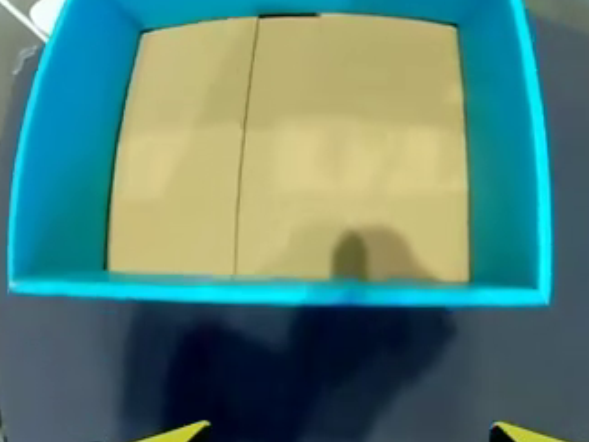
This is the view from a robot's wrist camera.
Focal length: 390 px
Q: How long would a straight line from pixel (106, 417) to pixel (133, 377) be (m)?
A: Somewhere around 0.069m.
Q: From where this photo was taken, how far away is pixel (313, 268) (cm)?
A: 33.6cm or so.
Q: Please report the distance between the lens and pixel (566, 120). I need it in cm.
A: I'd estimate 33.0cm.
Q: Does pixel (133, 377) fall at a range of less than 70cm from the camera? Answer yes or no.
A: yes
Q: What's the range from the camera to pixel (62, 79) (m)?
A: Approximately 0.281m.
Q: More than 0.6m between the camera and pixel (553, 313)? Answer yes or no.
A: no
